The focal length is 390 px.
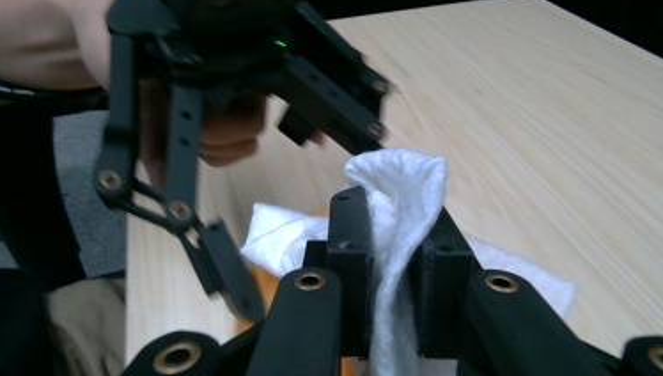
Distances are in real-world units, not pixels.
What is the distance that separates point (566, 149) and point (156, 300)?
342mm

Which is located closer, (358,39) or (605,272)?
(605,272)

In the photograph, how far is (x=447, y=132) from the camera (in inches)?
13.78

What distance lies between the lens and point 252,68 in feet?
0.522

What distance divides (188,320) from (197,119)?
0.447ft

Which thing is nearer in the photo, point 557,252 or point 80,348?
point 557,252

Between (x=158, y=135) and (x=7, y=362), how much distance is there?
206 mm

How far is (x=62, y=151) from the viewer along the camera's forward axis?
1.343 metres

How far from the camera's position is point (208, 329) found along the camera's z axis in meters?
0.221

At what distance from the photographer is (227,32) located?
154 mm

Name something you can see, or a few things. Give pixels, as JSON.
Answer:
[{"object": "wipe", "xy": [403, 181]}]

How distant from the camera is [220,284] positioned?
12.7 cm

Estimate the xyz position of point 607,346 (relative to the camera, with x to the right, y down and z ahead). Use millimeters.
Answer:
(155, 89, 209)

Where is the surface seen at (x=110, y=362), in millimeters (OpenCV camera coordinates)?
(-172, 137, 303)

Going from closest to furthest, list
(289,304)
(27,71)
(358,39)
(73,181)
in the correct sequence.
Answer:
(289,304)
(27,71)
(358,39)
(73,181)

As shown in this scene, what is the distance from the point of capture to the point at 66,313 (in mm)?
319

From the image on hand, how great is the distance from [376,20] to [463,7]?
0.140 m

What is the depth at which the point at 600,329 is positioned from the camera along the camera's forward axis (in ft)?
0.713
